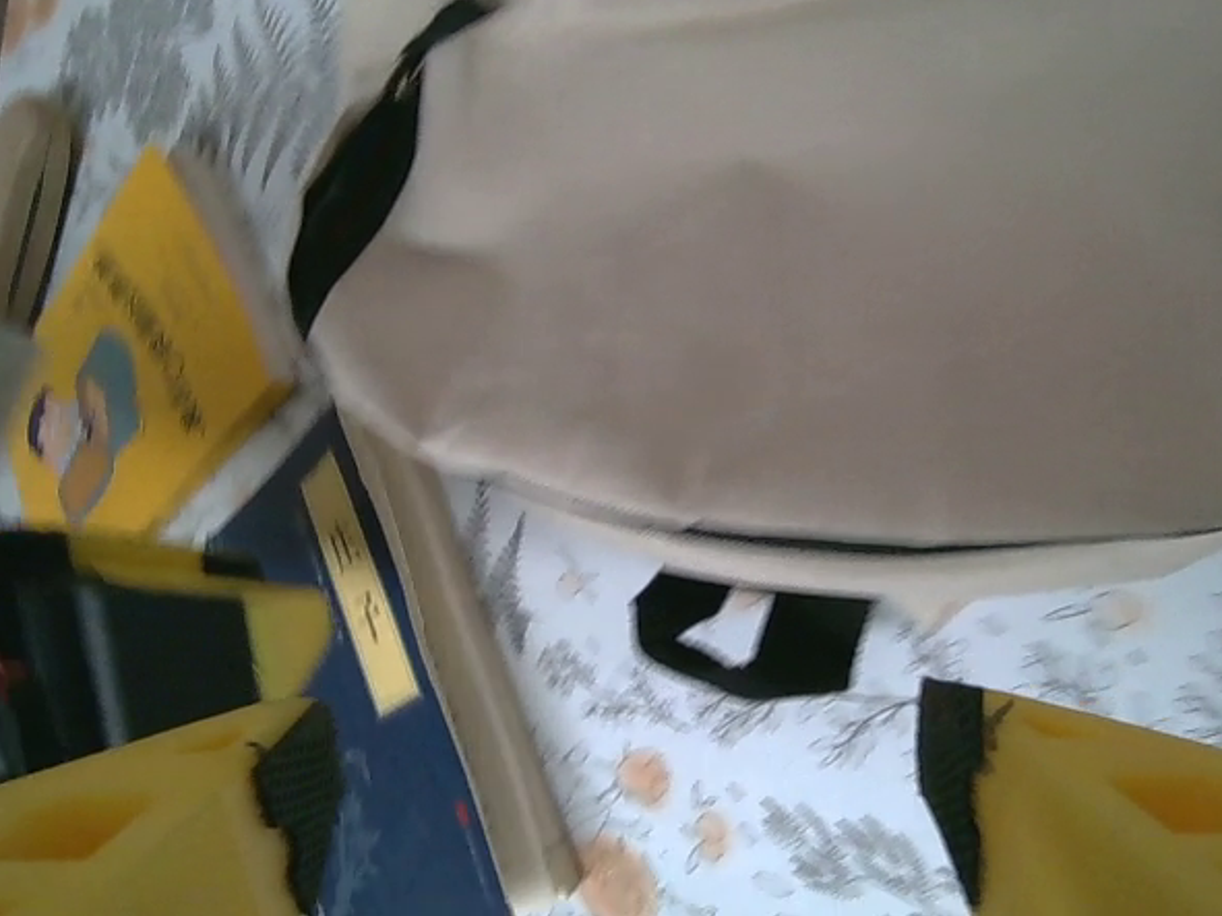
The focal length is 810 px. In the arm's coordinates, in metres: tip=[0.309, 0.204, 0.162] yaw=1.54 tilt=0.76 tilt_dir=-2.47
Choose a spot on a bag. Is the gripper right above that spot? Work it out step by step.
Bag: at (826, 218)
Where the gripper would land: (911, 602)
Offset right in the picture ≈ -0.011 m
Offset up in the picture ≈ 0.103 m
Picture right, in the arm's axes = (cos(yaw), sin(yaw)) = (cos(1.54), sin(1.54)) = (0.031, 1.000)
Picture up, in the arm's axes = (-sin(yaw), cos(yaw)) = (-1.000, 0.031)
Move = offset right · picture right + offset up · picture up = -0.011 · (0.031, 1.000) + 0.103 · (-1.000, 0.031) = (-0.103, -0.008) m
Goal = tip + move = (0.309, 0.204) + (-0.103, -0.008) = (0.206, 0.196) m
Length of the move = √((-0.103)² + (-0.008)²) = 0.103 m
Lined up (within 0.02 m)? 0.103 ≥ 0.02, so no
